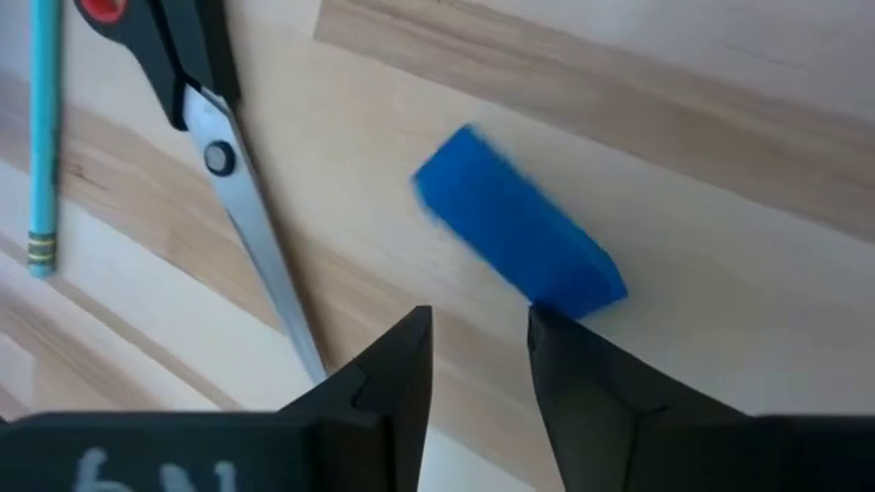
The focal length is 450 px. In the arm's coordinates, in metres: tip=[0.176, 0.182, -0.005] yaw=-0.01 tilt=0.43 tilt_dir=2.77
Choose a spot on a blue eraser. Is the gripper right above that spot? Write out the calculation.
Blue eraser: pixel (521, 246)
Where the gripper would land: (492, 315)
Gap right in the image: about 0.008 m
Gap up in the image: about 0.019 m
Image right, in the arm's axes = (cos(yaw), sin(yaw)) = (cos(-0.01), sin(-0.01)) = (1.000, -0.010)
Image up, in the arm's axes = (-sin(yaw), cos(yaw)) = (0.010, 1.000)
Move = gap right * image right + gap up * image up = 0.008 * (1.000, -0.010) + 0.019 * (0.010, 1.000) = (0.008, 0.019) m
Target = tip + move = (0.176, 0.182) + (0.008, 0.019) = (0.184, 0.201) m
Length of the move = sqrt(0.008^2 + 0.019^2) = 0.021 m
Lined up (within 0.02 m)? 0.021 >= 0.02, so no
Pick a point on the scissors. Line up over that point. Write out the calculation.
Scissors: pixel (219, 151)
Where the gripper would land: (492, 315)
Gap right in the image: about -0.081 m
Gap up in the image: about 0.042 m
Image right, in the arm's axes = (cos(yaw), sin(yaw)) = (cos(-0.01), sin(-0.01)) = (1.000, -0.010)
Image up, in the arm's axes = (-sin(yaw), cos(yaw)) = (0.010, 1.000)
Move = gap right * image right + gap up * image up = -0.081 * (1.000, -0.010) + 0.042 * (0.010, 1.000) = (-0.081, 0.043) m
Target = tip + move = (0.176, 0.182) + (-0.081, 0.043) = (0.095, 0.225) m
Length of the move = sqrt((-0.081)^2 + 0.043^2) = 0.092 m
Lined up already (within 0.02 m)? 0.092 >= 0.02, so no
